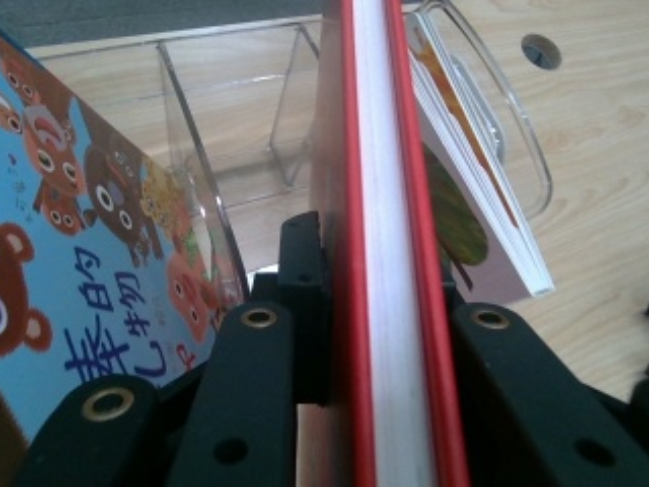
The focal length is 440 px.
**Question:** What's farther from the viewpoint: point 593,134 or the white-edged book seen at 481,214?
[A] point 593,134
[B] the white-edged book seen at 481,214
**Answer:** A

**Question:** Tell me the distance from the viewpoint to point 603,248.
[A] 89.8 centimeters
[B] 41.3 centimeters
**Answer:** B

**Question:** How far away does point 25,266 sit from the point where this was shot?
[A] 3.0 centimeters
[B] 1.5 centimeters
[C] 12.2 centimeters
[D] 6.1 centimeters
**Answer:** C

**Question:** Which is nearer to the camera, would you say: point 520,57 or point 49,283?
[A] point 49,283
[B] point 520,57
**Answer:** A

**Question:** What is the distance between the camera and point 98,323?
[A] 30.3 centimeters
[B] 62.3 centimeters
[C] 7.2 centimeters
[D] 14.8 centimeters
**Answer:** D

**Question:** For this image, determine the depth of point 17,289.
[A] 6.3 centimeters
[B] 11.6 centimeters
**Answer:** B

